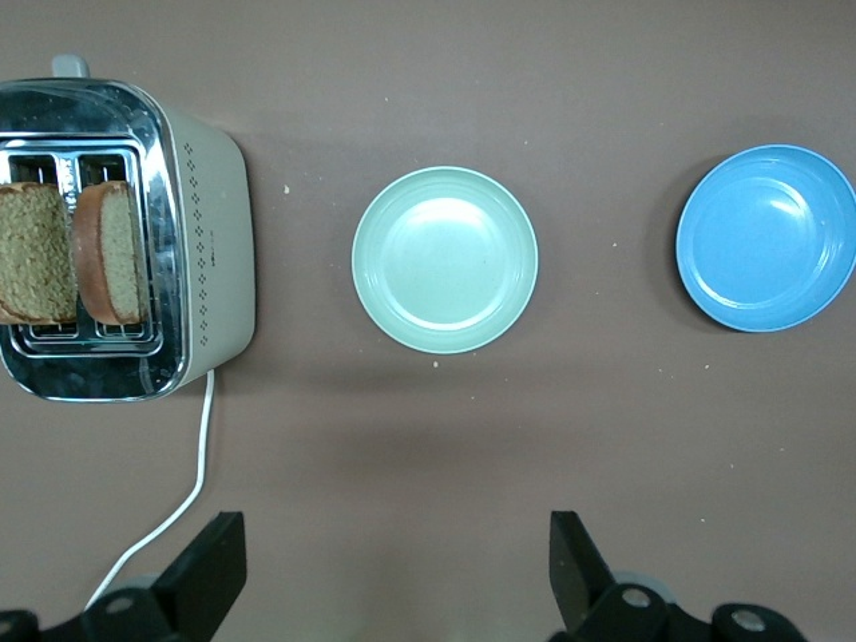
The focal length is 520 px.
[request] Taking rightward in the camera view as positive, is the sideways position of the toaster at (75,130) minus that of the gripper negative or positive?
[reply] negative
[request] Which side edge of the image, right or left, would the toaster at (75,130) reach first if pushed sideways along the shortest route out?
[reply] left
